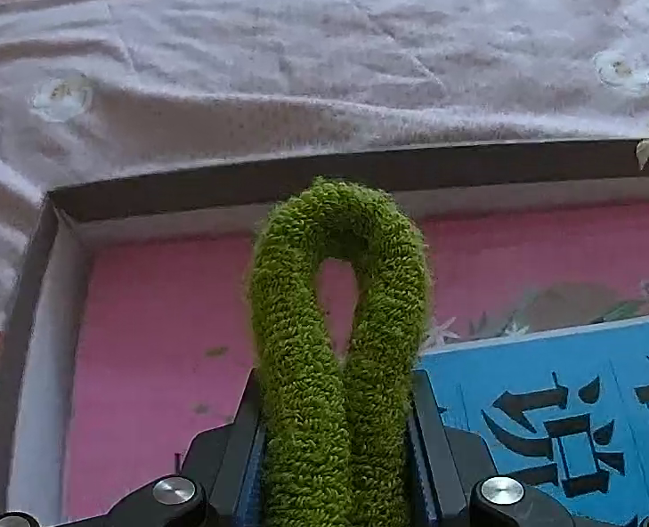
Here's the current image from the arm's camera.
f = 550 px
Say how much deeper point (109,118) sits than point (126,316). About 5.1 cm
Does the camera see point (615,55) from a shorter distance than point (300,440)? No
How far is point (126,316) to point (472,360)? About 10.9 cm
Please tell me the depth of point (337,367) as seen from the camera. About 10.7 cm
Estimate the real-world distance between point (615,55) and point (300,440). About 24.8 cm
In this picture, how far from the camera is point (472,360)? About 15.9 cm
